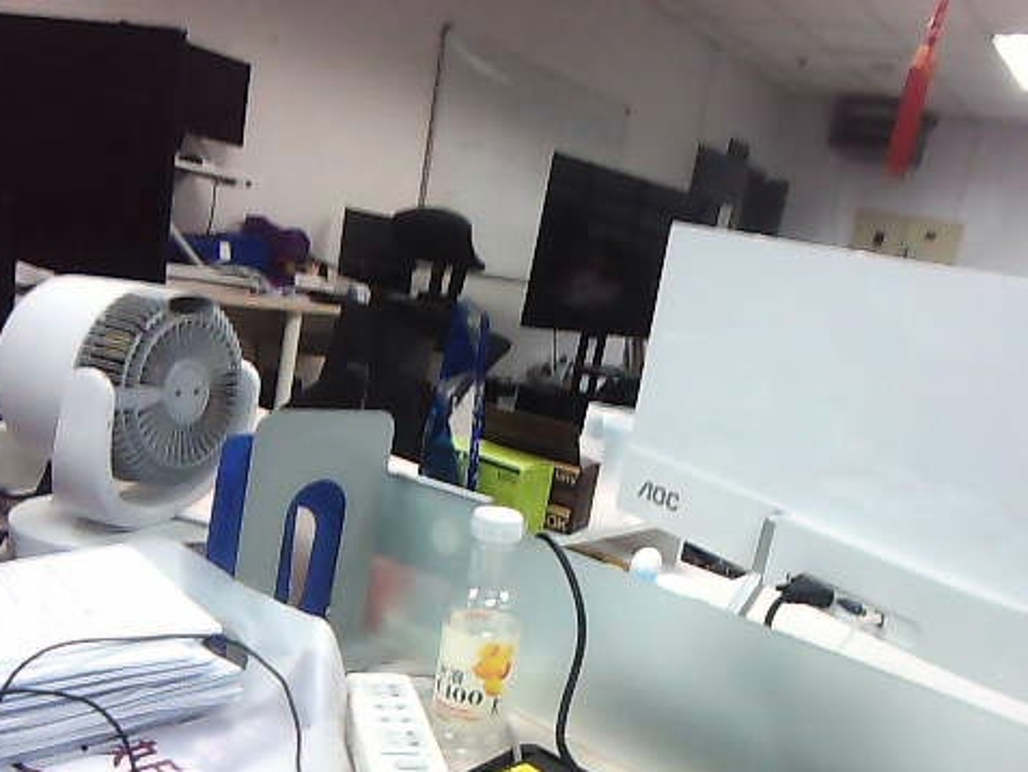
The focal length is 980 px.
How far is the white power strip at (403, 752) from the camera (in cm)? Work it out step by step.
True size ≈ 6.3 cm
Edge pixels: (354, 769), (436, 742)
Size in pixels = √((436 − 354)² + (769 − 742)²) = 86 px
Depth = focal length × true size / size in pixels = 980 × 6.3 / 86 = 71.8 cm
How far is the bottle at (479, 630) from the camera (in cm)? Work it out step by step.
True size ≈ 20.9 cm
Edge pixels: (463, 768), (494, 506)
Size in pixels = √((494 − 463)² + (768 − 506)²) = 264 px
Depth = focal length × true size / size in pixels = 980 × 20.9 / 264 = 77.6 cm
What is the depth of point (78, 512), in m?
0.97
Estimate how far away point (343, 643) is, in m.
0.95
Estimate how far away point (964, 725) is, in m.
0.67
